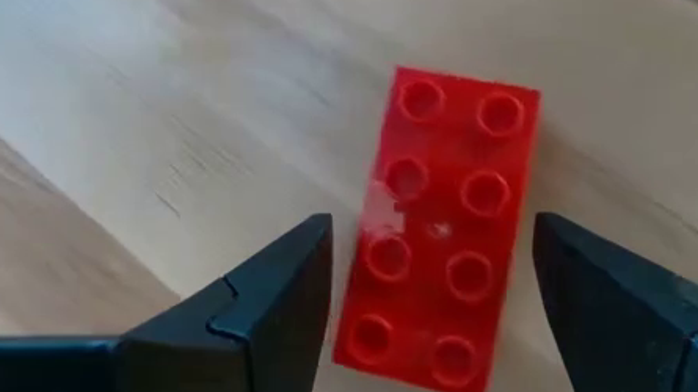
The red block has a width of 3.1cm.
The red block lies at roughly 10.4cm from the camera.
